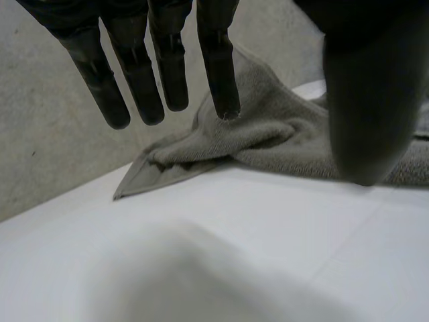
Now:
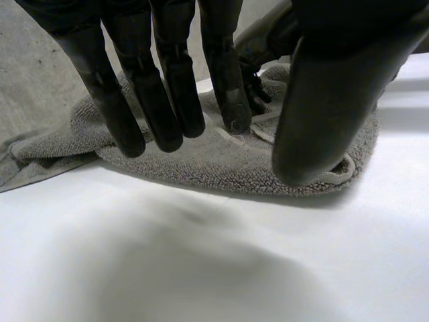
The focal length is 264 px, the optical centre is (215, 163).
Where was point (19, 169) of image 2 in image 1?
[160, 172]
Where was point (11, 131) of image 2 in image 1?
[137, 142]
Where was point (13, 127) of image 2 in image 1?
[138, 140]
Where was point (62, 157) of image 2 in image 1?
[200, 161]
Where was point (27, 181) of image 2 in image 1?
[173, 181]
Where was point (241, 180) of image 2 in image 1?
[406, 175]
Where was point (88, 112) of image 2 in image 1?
[230, 120]
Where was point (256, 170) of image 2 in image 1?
[422, 165]
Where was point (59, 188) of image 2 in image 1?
[207, 186]
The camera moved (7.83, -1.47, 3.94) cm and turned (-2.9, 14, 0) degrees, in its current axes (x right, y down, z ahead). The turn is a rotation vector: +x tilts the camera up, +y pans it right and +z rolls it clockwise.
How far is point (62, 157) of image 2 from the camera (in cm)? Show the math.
Match in image 1: (200, 161)
Lens distortion: small
Corrected for the turn = (200, 161) rotated by (2.9, -14, 0) degrees = (133, 147)
Disparity in x = 133 - 62 = 71 px
Pixels from centre = 133 - 215 = -82 px
Depth = (focal length · move right - pixels from centre · move ahead) / disparity = (264 · 7.83 - (-82) · 3.94) / 71 = (2067.12 - (-323.08)) / 71 = 2390.2 / 71 = 33.7 cm
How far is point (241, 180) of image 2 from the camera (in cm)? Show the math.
Match in image 1: (406, 175)
Lens distortion: small
Corrected for the turn = (406, 175) rotated by (2.9, -14, 0) degrees = (321, 161)
Disparity in x = 321 - 241 = 80 px
Pixels from centre = 321 - 215 = 106 px
Depth = (focal length · move right - pixels from centre · move ahead) / disparity = (264 · 7.83 - 106 · 3.94) / 80 = (2067.12 - 417.64) / 80 = 1649.48 / 80 = 20.6 cm
